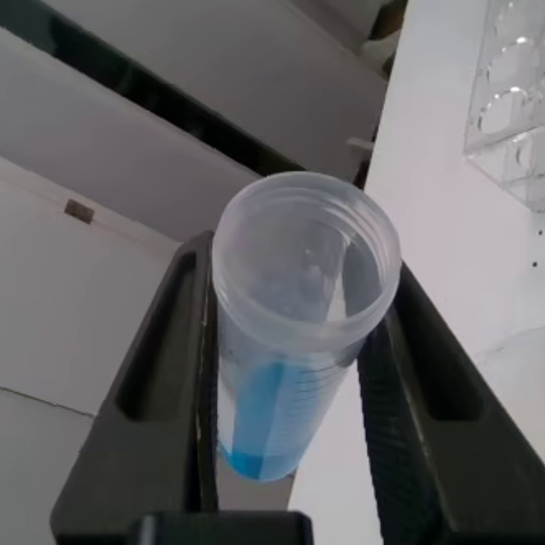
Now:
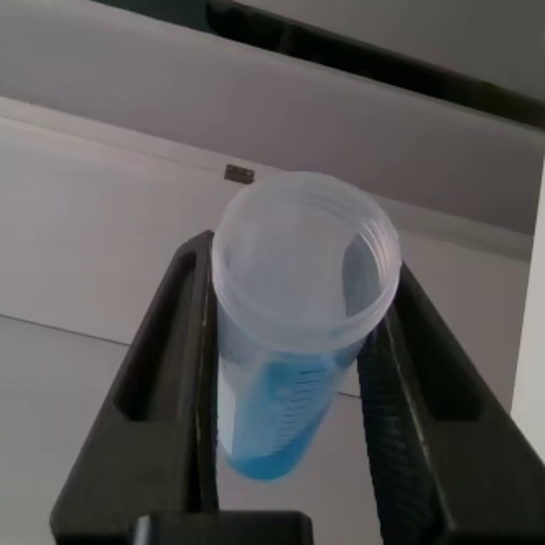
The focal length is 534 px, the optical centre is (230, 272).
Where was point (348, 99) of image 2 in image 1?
[183, 157]
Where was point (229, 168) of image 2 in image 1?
[70, 204]
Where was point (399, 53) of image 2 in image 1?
[228, 121]
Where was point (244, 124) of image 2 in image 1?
[82, 157]
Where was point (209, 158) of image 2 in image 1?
[47, 189]
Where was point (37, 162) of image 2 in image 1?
out of view
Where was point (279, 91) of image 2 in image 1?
[121, 135]
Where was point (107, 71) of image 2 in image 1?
out of view
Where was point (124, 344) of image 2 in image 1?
out of view
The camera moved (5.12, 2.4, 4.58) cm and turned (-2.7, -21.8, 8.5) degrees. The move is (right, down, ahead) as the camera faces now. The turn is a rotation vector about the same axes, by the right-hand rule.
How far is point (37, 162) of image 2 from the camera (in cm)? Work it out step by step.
In image 1: out of view, so can't triangulate
Estimated depth ≈ 77.8 cm
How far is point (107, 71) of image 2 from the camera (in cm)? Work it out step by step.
In image 1: out of view, so can't triangulate
Estimated depth ≈ 93.0 cm
